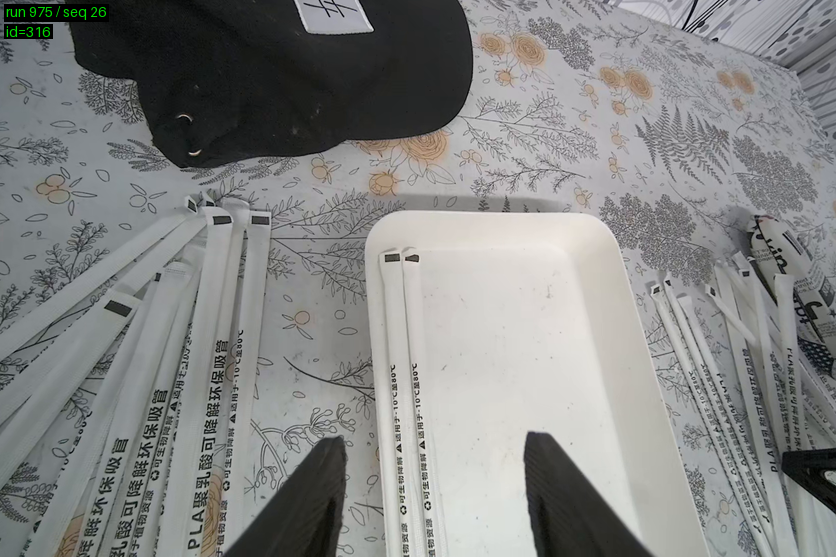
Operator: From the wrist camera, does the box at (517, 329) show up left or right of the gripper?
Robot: right
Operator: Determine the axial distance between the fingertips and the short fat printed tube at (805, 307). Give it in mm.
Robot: 202 millimetres
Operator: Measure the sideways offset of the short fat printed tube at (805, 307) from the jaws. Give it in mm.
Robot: right 354 millimetres
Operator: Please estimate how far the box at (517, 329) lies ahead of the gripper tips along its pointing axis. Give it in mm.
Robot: 132 millimetres
